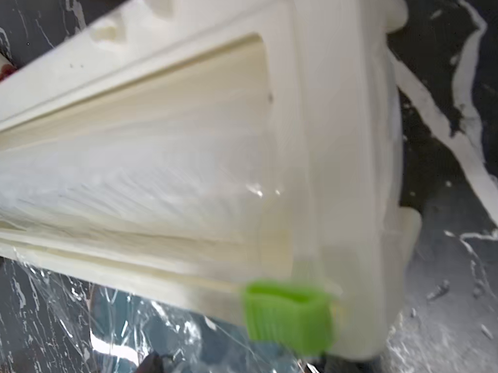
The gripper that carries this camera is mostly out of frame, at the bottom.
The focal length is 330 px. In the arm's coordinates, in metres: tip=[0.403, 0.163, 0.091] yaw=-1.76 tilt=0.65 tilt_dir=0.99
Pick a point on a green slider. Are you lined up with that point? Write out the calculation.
Green slider: at (287, 317)
Spot straight below the gripper: (346, 263)
Offset right in the picture: about 0.015 m, after correcting for the viewing angle (in raw pixels, the point is left of the landing spot)
Offset up in the picture: about 0.025 m, after correcting for the viewing angle (in raw pixels, the point is below the landing spot)
Picture right, in the arm's axes = (cos(yaw), sin(yaw)) = (cos(-1.76), sin(-1.76)) = (-0.188, -0.982)
Picture up, in the arm's axes = (-sin(yaw), cos(yaw)) = (0.982, -0.188)
Move = offset right * picture right + offset up * picture up = 0.015 * (-0.188, -0.982) + 0.025 * (0.982, -0.188) = (0.022, -0.019) m
Goal = tip + move = (0.403, 0.163) + (0.022, -0.019) = (0.425, 0.144) m
Distance to move = sqrt(0.022^2 + (-0.019)^2) = 0.029 m
Lined up (within 0.02 m)? 0.029 >= 0.02, so no
